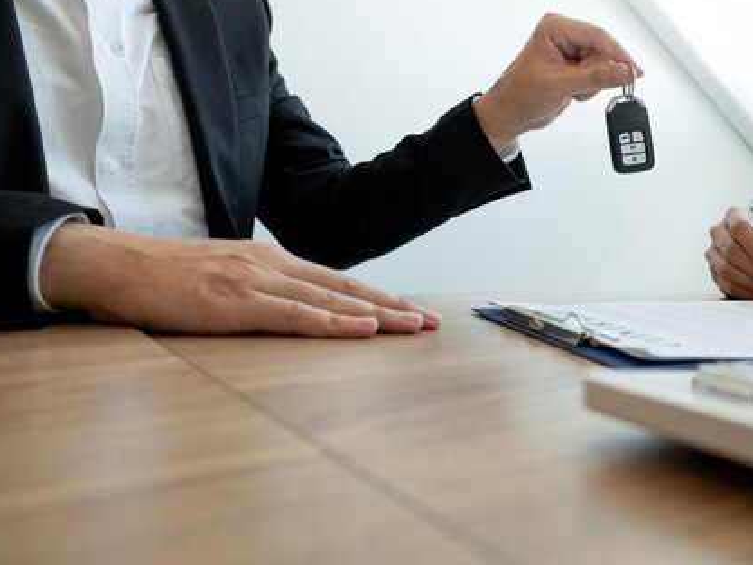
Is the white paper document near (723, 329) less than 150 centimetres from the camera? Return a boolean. true
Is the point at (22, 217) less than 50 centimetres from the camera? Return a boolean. false
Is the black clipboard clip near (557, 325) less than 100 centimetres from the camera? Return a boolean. true
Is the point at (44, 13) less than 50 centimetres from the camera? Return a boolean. false
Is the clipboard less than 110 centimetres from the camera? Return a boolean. true
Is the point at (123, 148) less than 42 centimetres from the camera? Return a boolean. false
